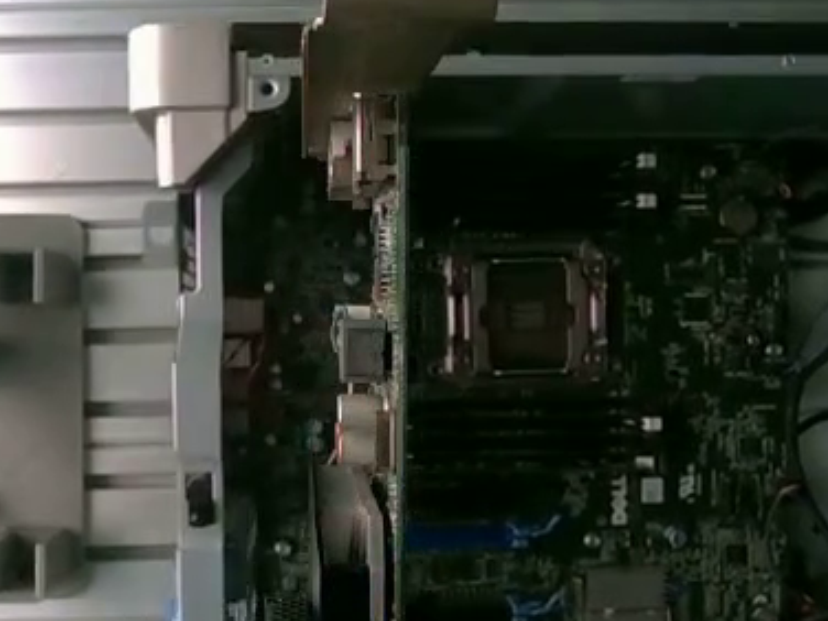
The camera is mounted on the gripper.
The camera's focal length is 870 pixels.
Is the processor socket at <529, 302> more than 0.2 m in width? Reply YES or NO.
NO

Estimate how far from the lens the processor socket at <529, 302> is. Give it in m. Roughly is fine.
0.45 m

